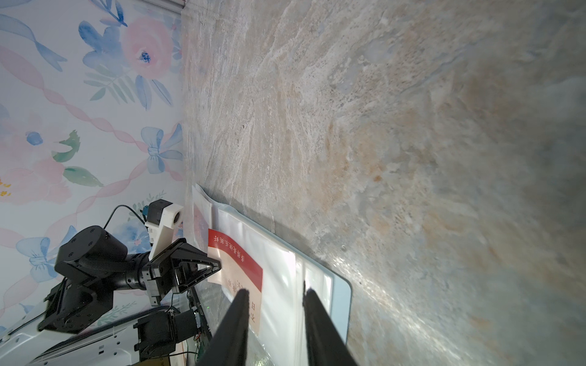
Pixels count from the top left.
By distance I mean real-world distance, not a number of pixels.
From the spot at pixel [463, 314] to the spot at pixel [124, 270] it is 17 inches.
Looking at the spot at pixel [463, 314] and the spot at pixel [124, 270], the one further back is the spot at pixel [124, 270].
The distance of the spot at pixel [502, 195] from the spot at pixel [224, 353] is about 5 inches.
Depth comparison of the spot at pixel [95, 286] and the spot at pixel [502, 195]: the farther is the spot at pixel [95, 286].
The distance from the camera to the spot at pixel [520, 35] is 4 inches.
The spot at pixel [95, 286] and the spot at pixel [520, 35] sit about 20 inches from each other.
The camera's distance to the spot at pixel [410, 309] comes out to 5 inches.
